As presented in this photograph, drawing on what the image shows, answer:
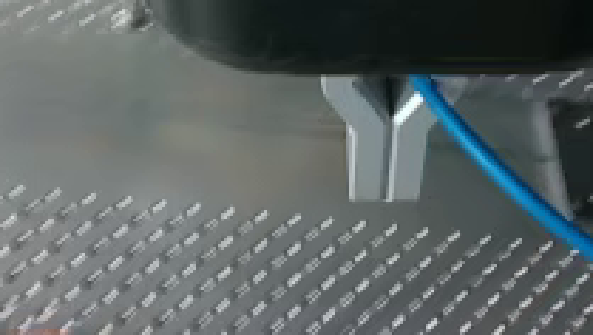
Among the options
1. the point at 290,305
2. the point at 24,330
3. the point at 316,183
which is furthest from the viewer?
the point at 316,183

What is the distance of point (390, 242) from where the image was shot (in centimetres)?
52.1

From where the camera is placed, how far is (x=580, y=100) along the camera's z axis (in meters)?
0.612

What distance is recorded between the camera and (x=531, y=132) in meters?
0.590

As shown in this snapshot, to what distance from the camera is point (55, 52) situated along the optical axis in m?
0.556

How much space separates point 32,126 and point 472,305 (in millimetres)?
283

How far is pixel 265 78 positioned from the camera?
0.575m

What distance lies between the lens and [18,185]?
19.61 inches

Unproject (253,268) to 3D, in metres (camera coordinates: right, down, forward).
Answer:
(-0.024, 0.057, 0.496)

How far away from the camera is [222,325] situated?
1.554 feet

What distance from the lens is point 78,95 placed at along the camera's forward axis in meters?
0.540

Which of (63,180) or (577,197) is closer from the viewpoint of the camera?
(63,180)

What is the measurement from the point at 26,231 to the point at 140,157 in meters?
0.079

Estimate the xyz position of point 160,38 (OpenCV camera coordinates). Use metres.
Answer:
(-0.091, -0.087, 0.577)

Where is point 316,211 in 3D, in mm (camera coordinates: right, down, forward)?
(12, 27, 525)

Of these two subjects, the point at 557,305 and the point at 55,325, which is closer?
the point at 55,325

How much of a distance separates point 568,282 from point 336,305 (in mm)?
148

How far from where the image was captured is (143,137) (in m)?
0.532

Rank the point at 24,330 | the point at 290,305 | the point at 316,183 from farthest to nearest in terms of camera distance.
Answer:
the point at 316,183
the point at 290,305
the point at 24,330

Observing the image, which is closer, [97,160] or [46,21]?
[97,160]

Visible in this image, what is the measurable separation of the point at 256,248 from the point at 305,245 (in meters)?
0.029

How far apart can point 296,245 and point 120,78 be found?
0.523ft
